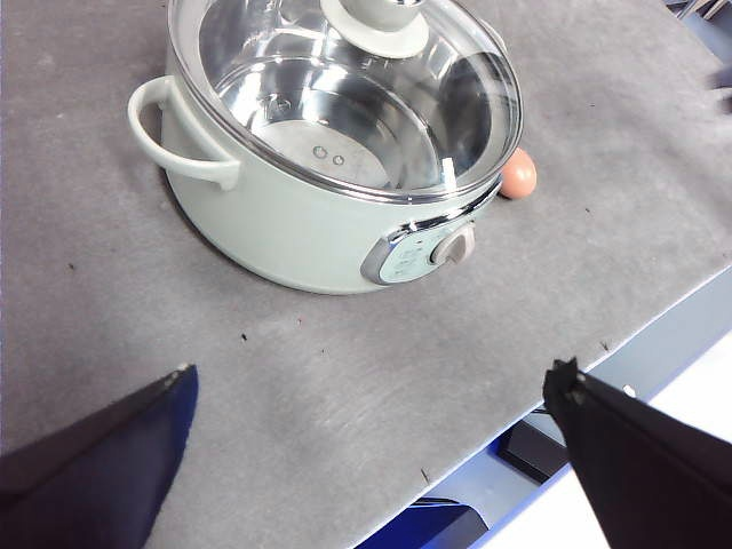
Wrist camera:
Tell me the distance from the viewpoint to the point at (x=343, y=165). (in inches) I'd estimate 18.1 inches.
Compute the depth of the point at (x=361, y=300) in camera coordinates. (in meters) Looks like 0.417 meters.
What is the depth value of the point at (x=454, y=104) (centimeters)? Around 43.0 centimeters.
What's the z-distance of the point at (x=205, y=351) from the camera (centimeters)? The point at (x=205, y=351) sits about 35.8 centimeters away.
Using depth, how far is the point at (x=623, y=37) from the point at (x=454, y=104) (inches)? Looks like 20.6 inches.
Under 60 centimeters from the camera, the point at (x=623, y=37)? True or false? False.
